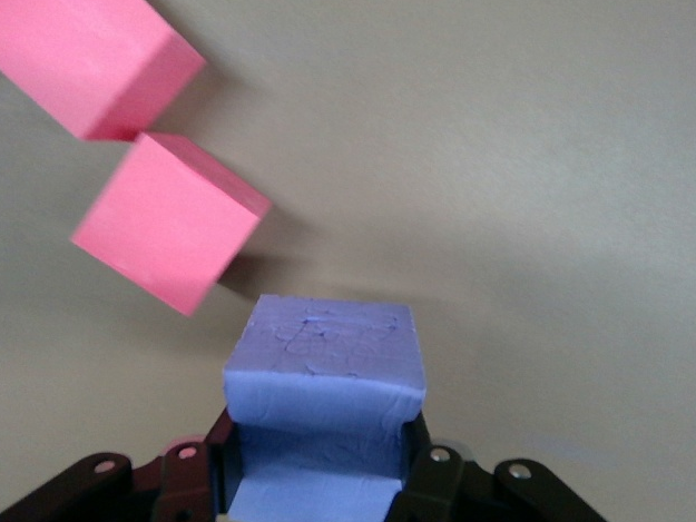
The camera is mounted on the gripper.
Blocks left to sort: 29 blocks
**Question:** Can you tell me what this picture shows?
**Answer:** A black gripper is at a blue-purple block with a cracked-looking top, with two pink blocks lying nearby on a plain grey surface.

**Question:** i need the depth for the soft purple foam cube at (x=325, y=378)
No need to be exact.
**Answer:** 125 mm

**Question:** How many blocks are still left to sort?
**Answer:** There are 29 blocks left to sort.

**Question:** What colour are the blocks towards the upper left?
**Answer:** Bright pink

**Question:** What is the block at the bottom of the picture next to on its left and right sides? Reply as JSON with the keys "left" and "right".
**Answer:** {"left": "black gripper finger", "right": "black gripper finger"}

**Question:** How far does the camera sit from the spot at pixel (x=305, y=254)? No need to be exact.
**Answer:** 261 mm

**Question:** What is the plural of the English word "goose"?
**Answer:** Geese

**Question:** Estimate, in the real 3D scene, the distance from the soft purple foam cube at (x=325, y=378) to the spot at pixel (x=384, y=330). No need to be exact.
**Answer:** 38 mm

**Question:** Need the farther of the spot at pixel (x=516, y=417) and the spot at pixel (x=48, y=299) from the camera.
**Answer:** the spot at pixel (x=516, y=417)

